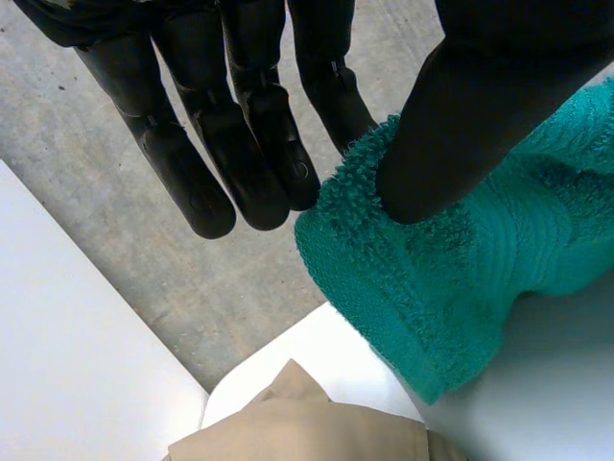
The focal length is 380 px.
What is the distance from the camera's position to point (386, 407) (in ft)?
1.029

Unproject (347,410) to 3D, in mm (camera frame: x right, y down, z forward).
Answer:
(28, 122, 259)

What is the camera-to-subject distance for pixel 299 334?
0.546m

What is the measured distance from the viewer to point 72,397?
34.8cm

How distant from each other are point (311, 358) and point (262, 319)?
14.2 centimetres

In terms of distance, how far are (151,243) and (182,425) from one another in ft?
0.821

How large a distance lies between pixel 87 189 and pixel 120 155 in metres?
0.067

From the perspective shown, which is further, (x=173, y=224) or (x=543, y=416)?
(x=173, y=224)

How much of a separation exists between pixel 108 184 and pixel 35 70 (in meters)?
0.171

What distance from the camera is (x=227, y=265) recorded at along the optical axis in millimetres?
565

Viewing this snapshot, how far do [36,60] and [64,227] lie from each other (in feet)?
0.727

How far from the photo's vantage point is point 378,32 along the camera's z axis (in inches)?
20.96

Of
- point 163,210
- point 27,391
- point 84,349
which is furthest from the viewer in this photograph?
point 163,210

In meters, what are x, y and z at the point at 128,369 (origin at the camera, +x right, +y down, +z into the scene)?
(-0.214, 0.161, 0.445)

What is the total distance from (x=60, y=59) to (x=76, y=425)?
1.480 feet

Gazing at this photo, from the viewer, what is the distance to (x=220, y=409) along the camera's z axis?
0.503 m

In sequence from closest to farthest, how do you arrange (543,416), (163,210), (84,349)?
(543,416)
(84,349)
(163,210)

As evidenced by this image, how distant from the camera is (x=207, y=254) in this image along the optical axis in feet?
1.835

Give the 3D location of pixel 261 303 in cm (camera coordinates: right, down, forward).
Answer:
(-7.1, 10.7, 58.0)

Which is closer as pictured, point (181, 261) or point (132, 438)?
point (132, 438)

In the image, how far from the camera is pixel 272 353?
54.8 cm

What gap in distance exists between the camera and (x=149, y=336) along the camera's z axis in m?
0.538

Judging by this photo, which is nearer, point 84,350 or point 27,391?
point 27,391
